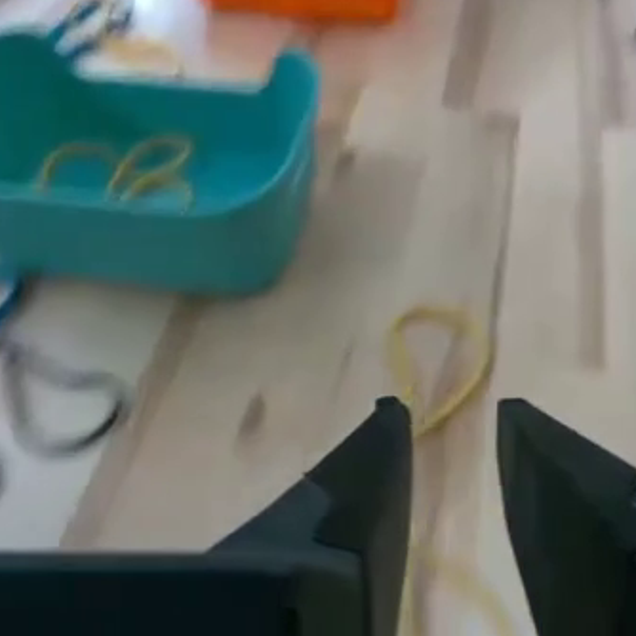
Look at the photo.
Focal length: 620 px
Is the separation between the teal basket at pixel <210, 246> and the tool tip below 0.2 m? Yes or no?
yes
